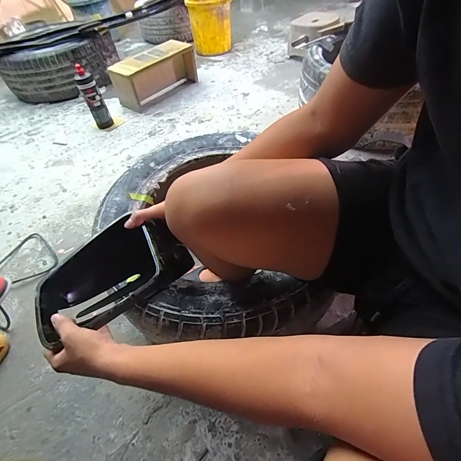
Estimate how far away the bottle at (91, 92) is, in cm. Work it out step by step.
Edge pixels: (76, 63), (108, 127)
Actual size ~ 33.9 cm
Apparent size = sqrt((108 - 76)**2 + (127 - 63)**2) = 72 px
Focal length ~ 280 px
Depth = focal length * actual size / apparent size = 280 * 33.9 / 72 = 131.8 cm
